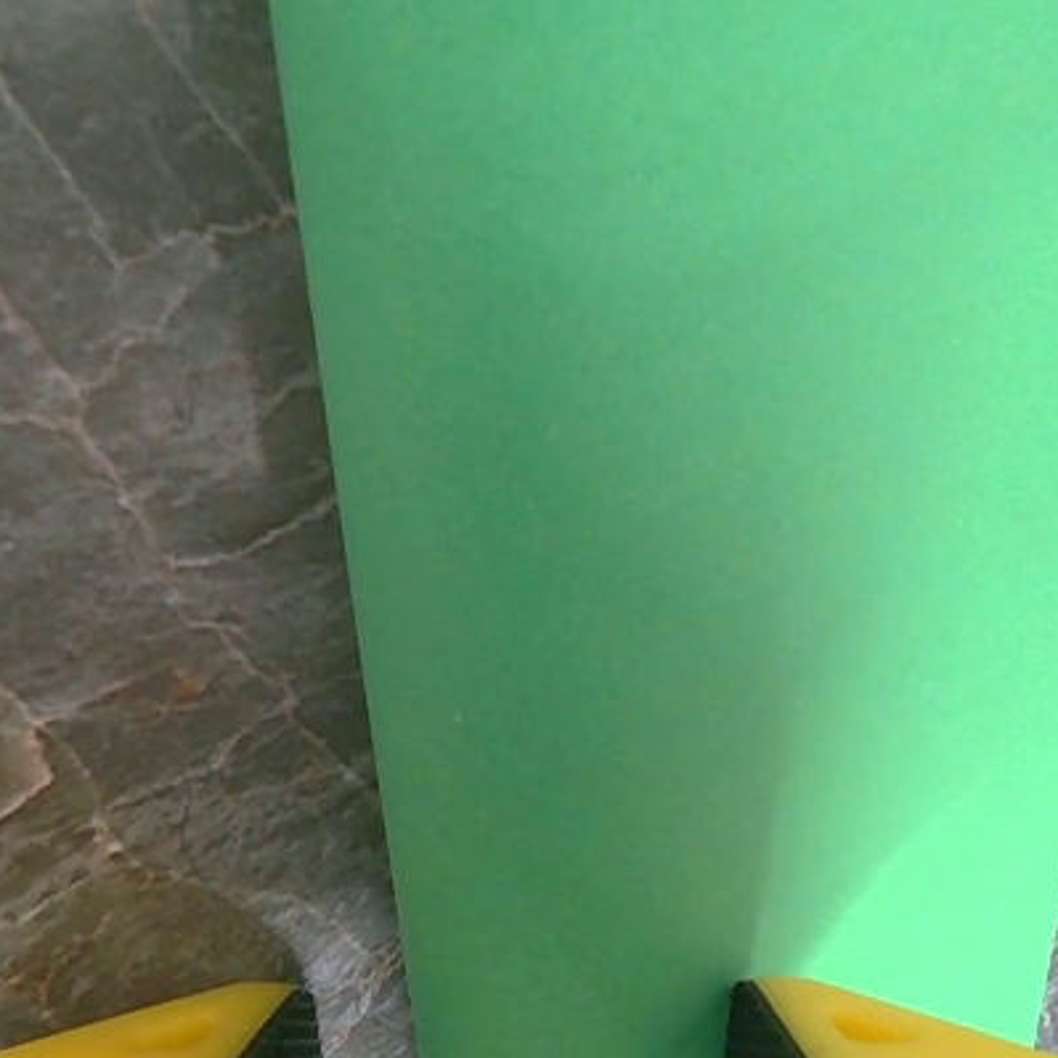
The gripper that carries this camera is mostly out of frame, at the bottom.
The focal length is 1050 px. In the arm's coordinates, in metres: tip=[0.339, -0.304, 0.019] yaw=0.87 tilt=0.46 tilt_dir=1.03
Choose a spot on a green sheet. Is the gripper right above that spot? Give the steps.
Green sheet: pixel (733, 311)
Going straight down, the gripper lands at: (517, 1024)
Gap right in the image: about 0.019 m
Gap up in the image: about 0.060 m
Image right, in the arm's axes = (cos(yaw), sin(yaw)) = (cos(0.87), sin(0.87)) = (0.645, 0.764)
Image up, in the arm's axes = (-sin(yaw), cos(yaw)) = (-0.764, 0.645)
Move = gap right * image right + gap up * image up = 0.019 * (0.645, 0.764) + 0.060 * (-0.764, 0.645) = (-0.034, 0.053) m
Target = tip + move = (0.339, -0.304) + (-0.034, 0.053) = (0.305, -0.251) m
Length of the move = sqrt((-0.034)^2 + 0.053^2) = 0.063 m
Lined up (within 0.02 m)? 0.063 >= 0.02, so no
